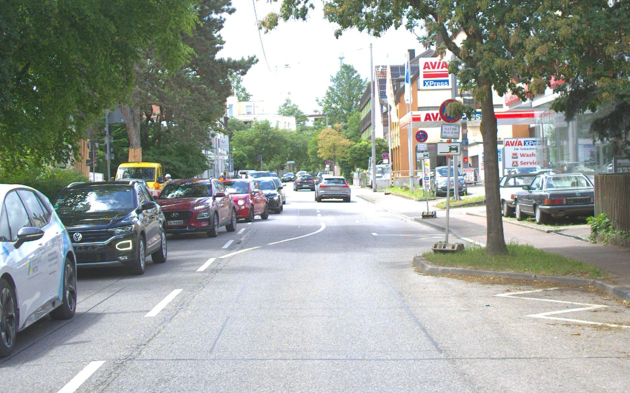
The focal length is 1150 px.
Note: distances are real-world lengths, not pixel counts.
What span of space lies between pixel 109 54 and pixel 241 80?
1693 cm

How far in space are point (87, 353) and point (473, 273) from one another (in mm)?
8162

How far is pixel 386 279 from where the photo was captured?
1644 centimetres

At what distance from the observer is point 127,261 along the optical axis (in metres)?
18.1

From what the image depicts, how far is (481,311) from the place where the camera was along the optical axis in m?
12.6

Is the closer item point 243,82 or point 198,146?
point 243,82

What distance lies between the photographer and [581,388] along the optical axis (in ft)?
26.8

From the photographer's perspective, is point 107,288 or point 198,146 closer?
point 107,288

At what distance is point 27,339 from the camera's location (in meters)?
10.8

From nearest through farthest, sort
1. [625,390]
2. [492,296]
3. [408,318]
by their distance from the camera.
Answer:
[625,390] < [408,318] < [492,296]

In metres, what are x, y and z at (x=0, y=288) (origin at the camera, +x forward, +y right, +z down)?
(9.67, -2.66, 0.77)

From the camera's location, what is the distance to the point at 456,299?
13.7 metres

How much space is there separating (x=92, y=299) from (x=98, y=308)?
3.95 feet

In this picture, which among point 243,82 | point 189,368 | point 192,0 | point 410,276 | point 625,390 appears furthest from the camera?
point 243,82

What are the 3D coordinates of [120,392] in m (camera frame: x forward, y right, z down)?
(7.86, -1.33, 1.34)

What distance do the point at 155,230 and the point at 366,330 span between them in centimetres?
848

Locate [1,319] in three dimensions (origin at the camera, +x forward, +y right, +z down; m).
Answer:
(9.59, -2.63, 1.02)

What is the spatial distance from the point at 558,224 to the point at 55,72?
15.1 meters

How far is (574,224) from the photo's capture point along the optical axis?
1144 inches

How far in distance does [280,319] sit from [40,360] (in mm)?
3067

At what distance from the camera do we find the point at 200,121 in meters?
67.0

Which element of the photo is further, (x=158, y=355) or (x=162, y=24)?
(x=162, y=24)

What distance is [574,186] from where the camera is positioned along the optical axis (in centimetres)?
2960
